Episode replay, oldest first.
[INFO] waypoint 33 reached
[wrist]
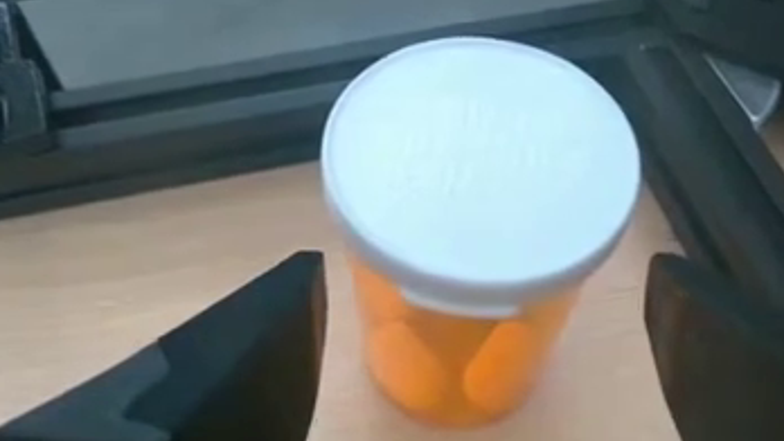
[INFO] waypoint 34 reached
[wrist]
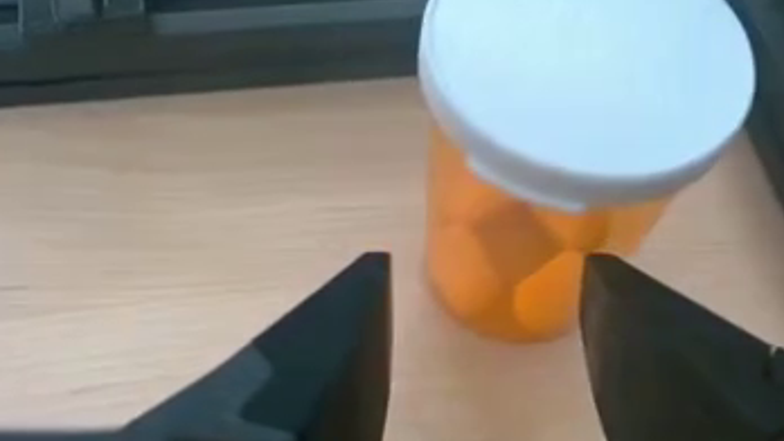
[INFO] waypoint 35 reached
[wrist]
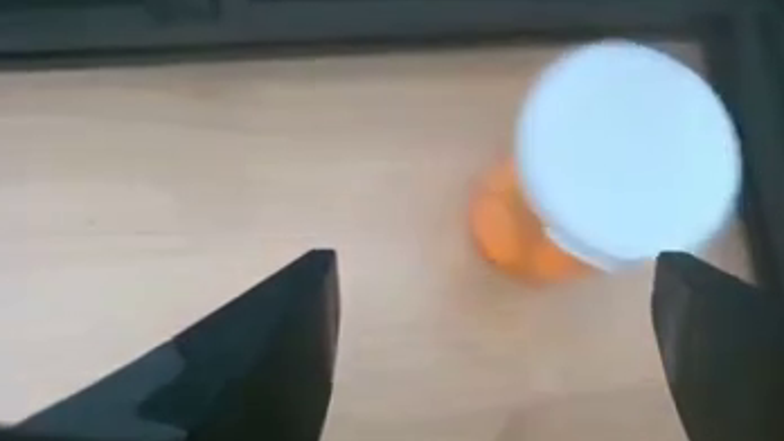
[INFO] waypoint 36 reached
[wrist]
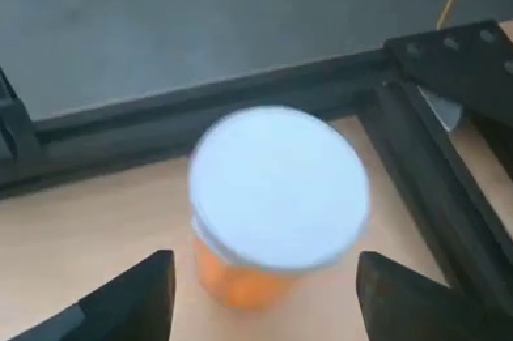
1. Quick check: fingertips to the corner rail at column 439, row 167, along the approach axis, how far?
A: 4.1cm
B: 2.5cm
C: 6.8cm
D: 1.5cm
C: 6.8cm
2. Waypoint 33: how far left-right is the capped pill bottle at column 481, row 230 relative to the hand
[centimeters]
0.2cm left
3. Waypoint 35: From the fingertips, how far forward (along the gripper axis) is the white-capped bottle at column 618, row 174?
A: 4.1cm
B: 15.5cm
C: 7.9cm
A: 4.1cm
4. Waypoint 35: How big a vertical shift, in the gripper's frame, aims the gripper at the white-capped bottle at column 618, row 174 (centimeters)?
0.4cm up
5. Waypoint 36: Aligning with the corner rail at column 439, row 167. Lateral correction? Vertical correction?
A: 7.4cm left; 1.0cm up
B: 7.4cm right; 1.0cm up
B: 7.4cm right; 1.0cm up
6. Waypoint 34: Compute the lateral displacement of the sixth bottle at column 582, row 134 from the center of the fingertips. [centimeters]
1.0cm right
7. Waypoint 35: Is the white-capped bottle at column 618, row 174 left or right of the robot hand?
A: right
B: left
A: right
